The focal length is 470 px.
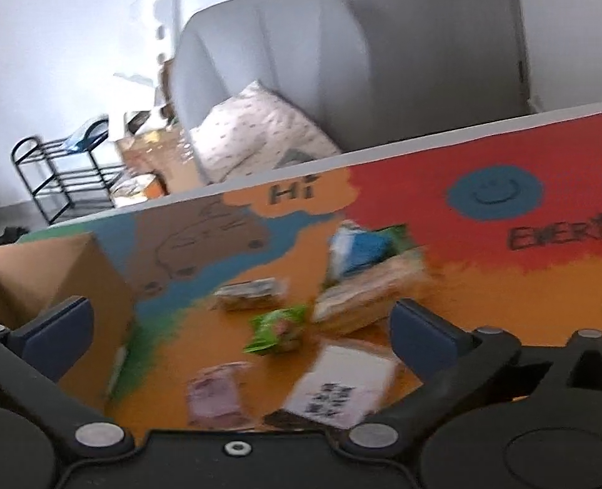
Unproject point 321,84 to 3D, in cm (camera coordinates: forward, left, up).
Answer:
(100.4, -5.1, 35.5)

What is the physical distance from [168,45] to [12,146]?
1225 millimetres

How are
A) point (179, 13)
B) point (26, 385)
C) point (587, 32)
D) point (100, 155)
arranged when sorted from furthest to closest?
point (100, 155) → point (179, 13) → point (587, 32) → point (26, 385)

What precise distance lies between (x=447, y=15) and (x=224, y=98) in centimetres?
117.4

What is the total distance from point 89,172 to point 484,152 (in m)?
2.232

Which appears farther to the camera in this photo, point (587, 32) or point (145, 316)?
point (587, 32)

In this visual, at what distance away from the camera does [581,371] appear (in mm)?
79

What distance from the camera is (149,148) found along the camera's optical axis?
1.817 meters

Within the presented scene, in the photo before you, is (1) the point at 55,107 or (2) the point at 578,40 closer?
(2) the point at 578,40

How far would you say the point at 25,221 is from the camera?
2.417 metres

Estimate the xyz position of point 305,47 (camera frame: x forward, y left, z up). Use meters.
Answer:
(0.986, -0.017, 0.439)

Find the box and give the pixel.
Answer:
(44, 283)

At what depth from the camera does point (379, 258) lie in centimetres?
34.7

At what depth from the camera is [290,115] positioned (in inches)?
39.66

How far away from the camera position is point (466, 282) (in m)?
0.342

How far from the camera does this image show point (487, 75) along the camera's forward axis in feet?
5.982

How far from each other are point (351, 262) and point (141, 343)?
0.190 meters

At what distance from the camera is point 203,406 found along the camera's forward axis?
0.932 feet
